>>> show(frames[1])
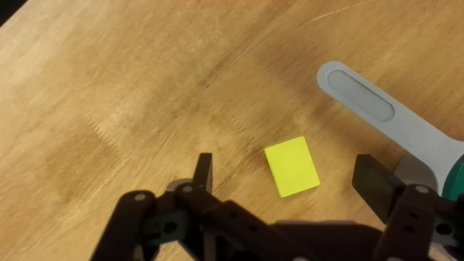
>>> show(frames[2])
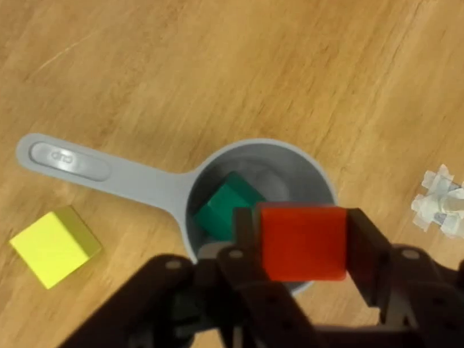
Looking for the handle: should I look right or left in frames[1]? Right.
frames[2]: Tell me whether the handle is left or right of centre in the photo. Left.
